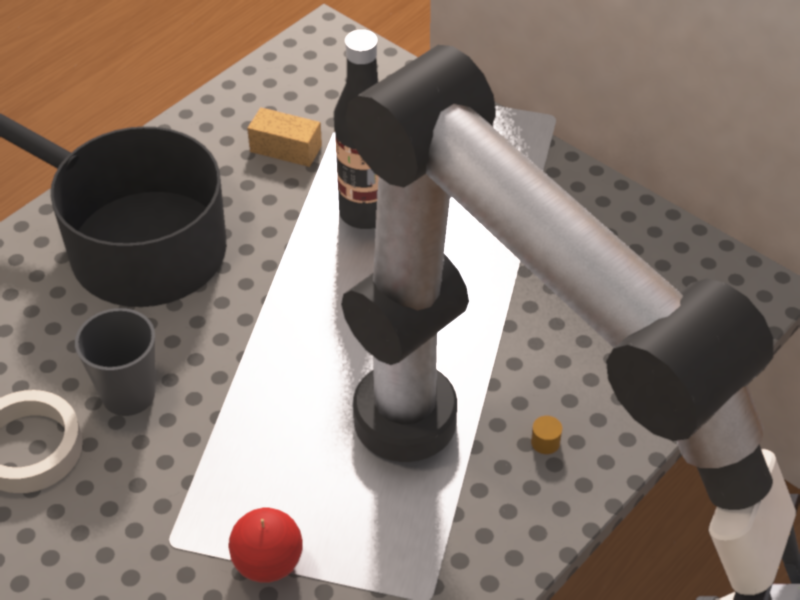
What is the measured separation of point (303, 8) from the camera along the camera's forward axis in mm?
2780

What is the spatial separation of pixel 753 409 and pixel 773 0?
30.11 inches

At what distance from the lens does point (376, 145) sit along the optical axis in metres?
1.037

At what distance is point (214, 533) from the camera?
4.194 feet

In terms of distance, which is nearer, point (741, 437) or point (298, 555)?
point (741, 437)

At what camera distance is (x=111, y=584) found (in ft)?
4.088

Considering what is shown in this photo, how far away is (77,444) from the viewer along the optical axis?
4.344 feet

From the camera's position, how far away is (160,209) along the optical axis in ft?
5.045

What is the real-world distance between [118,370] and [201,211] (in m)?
0.292

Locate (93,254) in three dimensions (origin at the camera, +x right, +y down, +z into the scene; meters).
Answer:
(-0.301, -0.045, 1.402)

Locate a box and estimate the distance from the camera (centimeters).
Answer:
(284, 137), 156.4 centimeters

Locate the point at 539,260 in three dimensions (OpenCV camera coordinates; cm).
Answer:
(9.5, -2.7, 97.1)

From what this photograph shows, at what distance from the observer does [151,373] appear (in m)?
1.338

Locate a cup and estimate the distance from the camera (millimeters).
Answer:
(117, 348), 1368 millimeters

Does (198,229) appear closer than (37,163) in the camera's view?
Yes

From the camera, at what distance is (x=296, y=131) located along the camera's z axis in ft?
5.149

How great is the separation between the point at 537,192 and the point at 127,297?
0.597m

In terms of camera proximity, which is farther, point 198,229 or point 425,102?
point 198,229

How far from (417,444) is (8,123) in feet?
1.809
